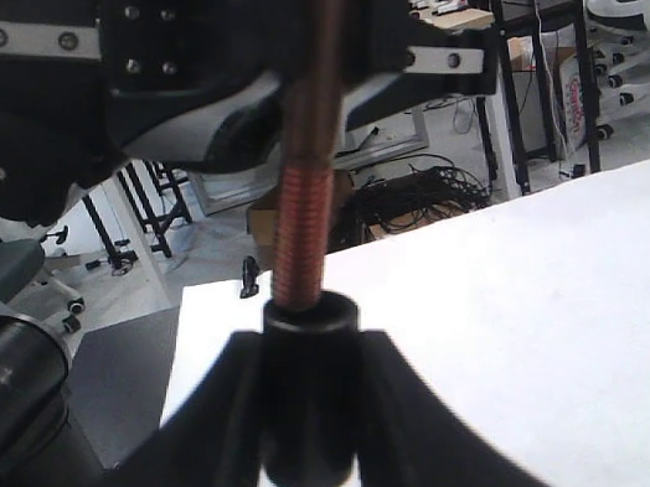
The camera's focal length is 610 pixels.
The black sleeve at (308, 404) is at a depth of 0.10 meters.
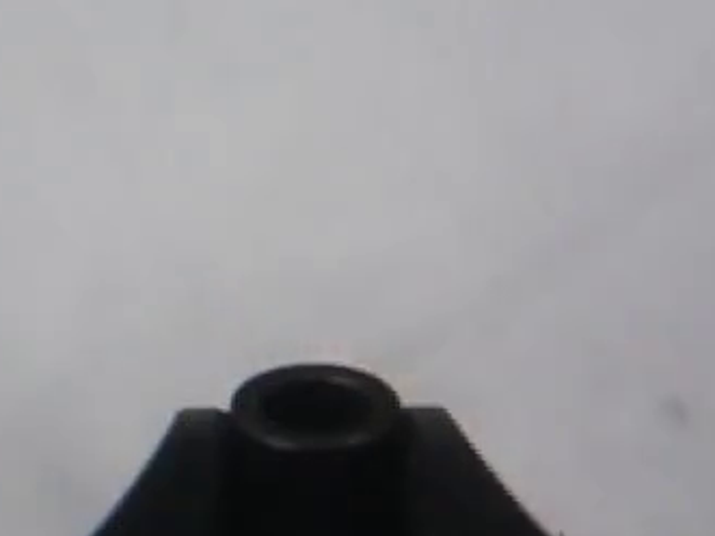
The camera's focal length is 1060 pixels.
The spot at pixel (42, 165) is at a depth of 0.47 meters.
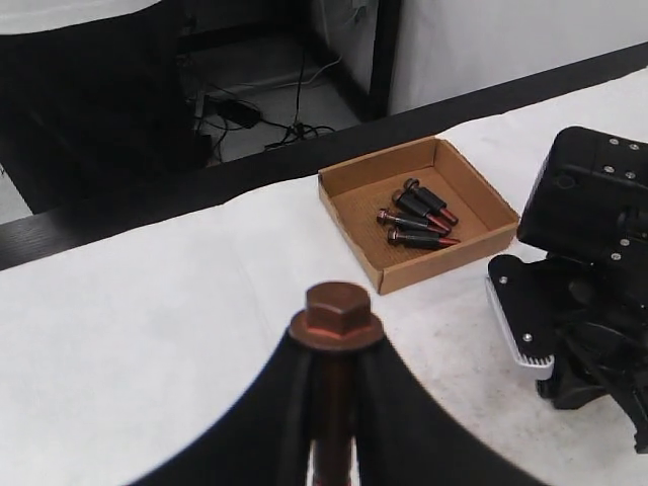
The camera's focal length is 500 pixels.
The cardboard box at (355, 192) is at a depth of 0.58 meters.
